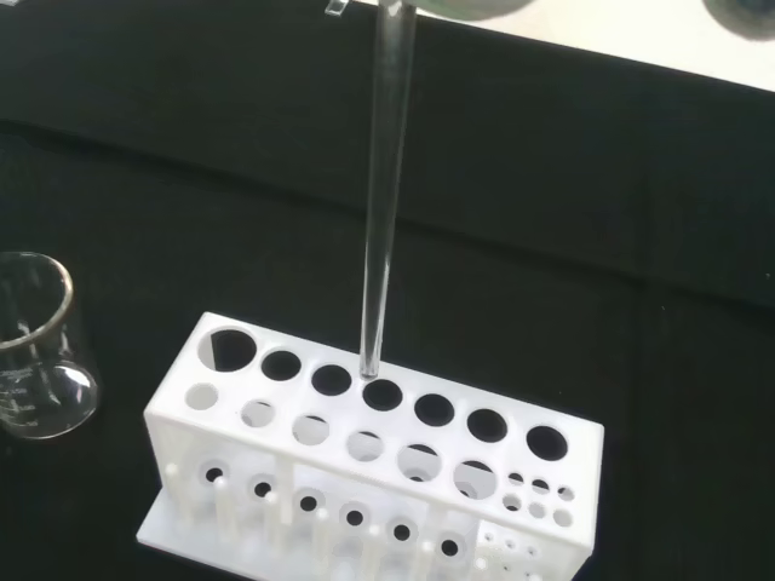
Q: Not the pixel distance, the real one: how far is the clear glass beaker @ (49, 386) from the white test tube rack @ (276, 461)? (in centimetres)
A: 14.8
